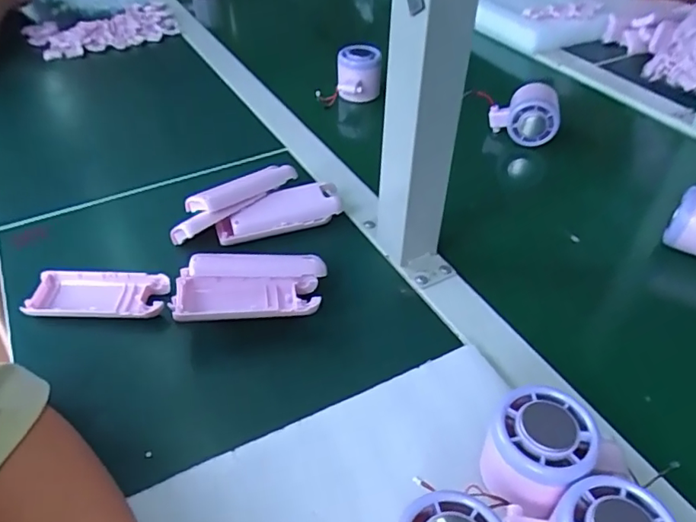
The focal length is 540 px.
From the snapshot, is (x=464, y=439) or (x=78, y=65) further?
(x=78, y=65)

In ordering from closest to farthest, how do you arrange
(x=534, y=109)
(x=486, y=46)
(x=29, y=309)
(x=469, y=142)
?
(x=29, y=309) → (x=534, y=109) → (x=469, y=142) → (x=486, y=46)

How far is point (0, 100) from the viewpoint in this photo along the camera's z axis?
3.548 feet

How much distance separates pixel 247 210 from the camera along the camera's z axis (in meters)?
0.485

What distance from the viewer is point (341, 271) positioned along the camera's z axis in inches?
18.72

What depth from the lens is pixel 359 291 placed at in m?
0.456

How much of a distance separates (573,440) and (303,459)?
158mm

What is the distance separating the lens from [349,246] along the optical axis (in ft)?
1.620

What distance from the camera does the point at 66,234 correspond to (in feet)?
1.841

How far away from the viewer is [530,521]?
278mm

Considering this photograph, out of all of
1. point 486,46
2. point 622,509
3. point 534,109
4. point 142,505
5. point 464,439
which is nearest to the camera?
point 622,509

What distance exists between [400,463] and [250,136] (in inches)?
32.74

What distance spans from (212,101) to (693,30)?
2.368 feet

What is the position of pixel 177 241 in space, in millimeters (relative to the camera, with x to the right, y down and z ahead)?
(-152, -17, 483)

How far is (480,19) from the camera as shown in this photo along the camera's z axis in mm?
820

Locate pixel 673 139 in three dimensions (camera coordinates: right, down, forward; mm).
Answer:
(420, -157, 698)

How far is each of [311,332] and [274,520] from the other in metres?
0.158

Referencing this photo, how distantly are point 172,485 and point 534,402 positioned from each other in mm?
216

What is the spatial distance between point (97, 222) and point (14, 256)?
0.082m

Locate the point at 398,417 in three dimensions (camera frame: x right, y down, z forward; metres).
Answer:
(0.034, 0.105, 0.363)

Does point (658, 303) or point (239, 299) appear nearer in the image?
point (239, 299)

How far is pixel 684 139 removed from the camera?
0.673 meters

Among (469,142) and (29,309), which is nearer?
(29,309)
